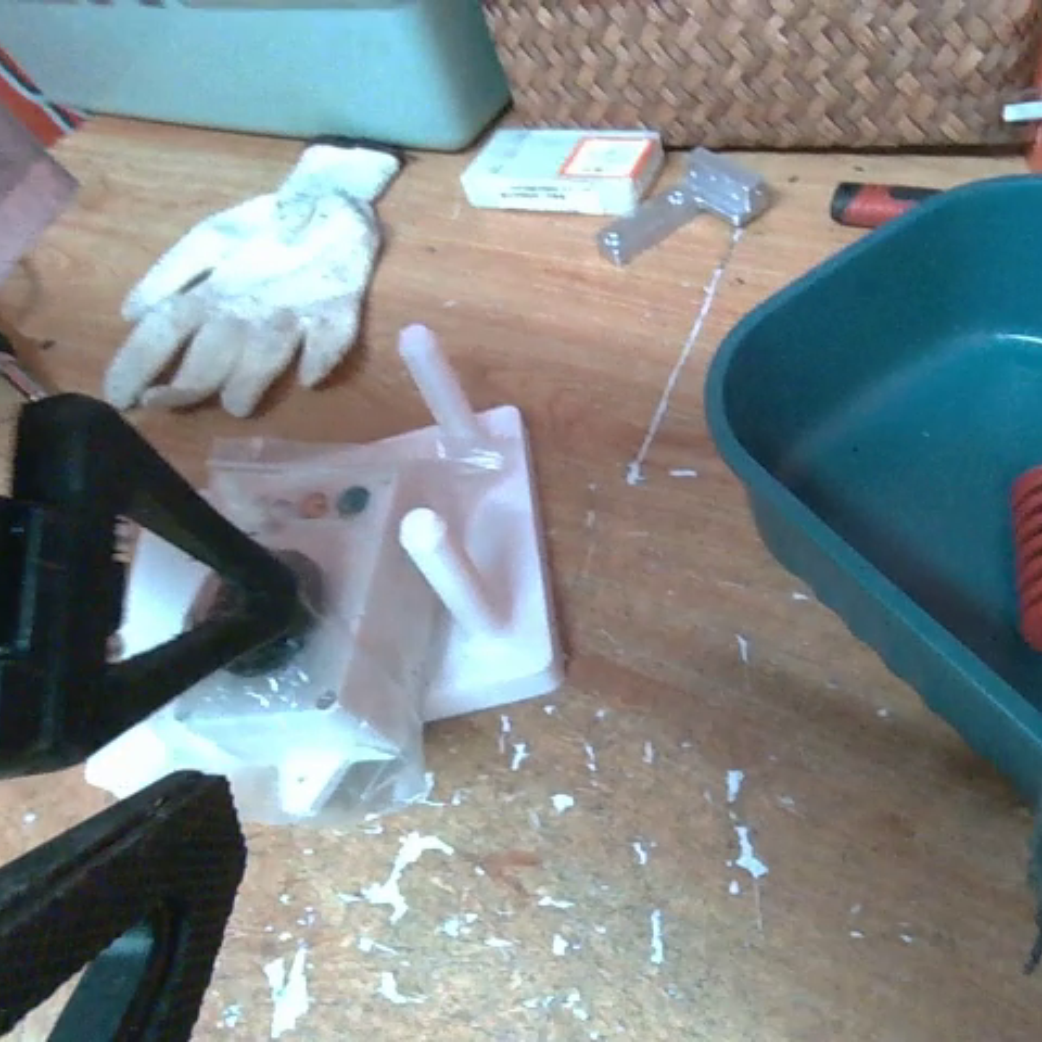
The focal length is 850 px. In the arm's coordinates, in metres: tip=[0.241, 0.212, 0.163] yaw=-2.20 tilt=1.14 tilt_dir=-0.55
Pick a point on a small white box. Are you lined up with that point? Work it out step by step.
Small white box: pixel (565, 168)
Going straight down, the gripper lands at: (744, 1010)
Error right in the image: about -0.061 m
Error up in the image: about 0.368 m
Image right, in the arm's axes = (cos(yaw), sin(yaw)) = (cos(-2.20), sin(-2.20)) = (-0.589, -0.808)
Image up, in the arm's axes = (-sin(yaw), cos(yaw)) = (0.808, -0.589)
Move = error right * image right + error up * image up = -0.061 * (-0.589, -0.808) + 0.368 * (0.808, -0.589) = (0.333, -0.167) m
Target = tip + move = (0.241, 0.212) + (0.333, -0.167) = (0.574, 0.045) m
Length of the move = sqrt(0.333^2 + (-0.167)^2) = 0.373 m
Lined up (within 0.02 m)? 0.373 >= 0.02, so no
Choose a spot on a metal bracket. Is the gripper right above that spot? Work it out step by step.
Metal bracket: pixel (689, 207)
Going straight down, the gripper lands at: (744, 1010)
Error right in the image: about -0.001 m
Error up in the image: about 0.334 m
Image right, in the arm's axes = (cos(yaw), sin(yaw)) = (cos(-2.20), sin(-2.20)) = (-0.589, -0.808)
Image up, in the arm's axes = (-sin(yaw), cos(yaw)) = (0.808, -0.589)
Move = error right * image right + error up * image up = -0.001 * (-0.589, -0.808) + 0.334 * (0.808, -0.589) = (0.270, -0.196) m
Target = tip + move = (0.241, 0.212) + (0.270, -0.196) = (0.511, 0.016) m
Length of the move = sqrt(0.270^2 + (-0.196)^2) = 0.334 m
Lined up (within 0.02 m)? 0.334 >= 0.02, so no
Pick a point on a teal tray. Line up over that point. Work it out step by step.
Teal tray: pixel (873, 467)
Going straight down, the gripper lands at: (744, 1010)
Error right in the image: about 0.058 m
Error up in the image: about 0.166 m
Image right, in the arm's axes = (cos(yaw), sin(yaw)) = (cos(-2.20), sin(-2.20)) = (-0.589, -0.808)
Image up, in the arm's axes = (-sin(yaw), cos(yaw)) = (0.808, -0.589)
Move = error right * image right + error up * image up = 0.058 * (-0.589, -0.808) + 0.166 * (0.808, -0.589) = (0.100, -0.145) m
Target = tip + move = (0.241, 0.212) + (0.100, -0.145) = (0.341, 0.067) m
Length of the move = sqrt(0.100^2 + (-0.145)^2) = 0.176 m
Lined up before the move (within 0.02 m)? 0.176 >= 0.02, so no
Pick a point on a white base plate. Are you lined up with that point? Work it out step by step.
White base plate: pixel (509, 543)
Going straight down, the gripper lands at: (744, 1010)
Error right in the image: about -0.070 m
Error up in the image: about 0.141 m
Image right, in the arm's axes = (cos(yaw), sin(yaw)) = (cos(-2.20), sin(-2.20)) = (-0.589, -0.808)
Image up, in the arm's axes = (-sin(yaw), cos(yaw)) = (0.808, -0.589)
Move = error right * image right + error up * image up = -0.070 * (-0.589, -0.808) + 0.141 * (0.808, -0.589) = (0.155, -0.026) m
Target = tip + move = (0.241, 0.212) + (0.155, -0.026) = (0.396, 0.186) m
Length of the move = sqrt(0.155^2 + (-0.026)^2) = 0.157 m
Lined up (within 0.02 m)? 0.157 >= 0.02, so no
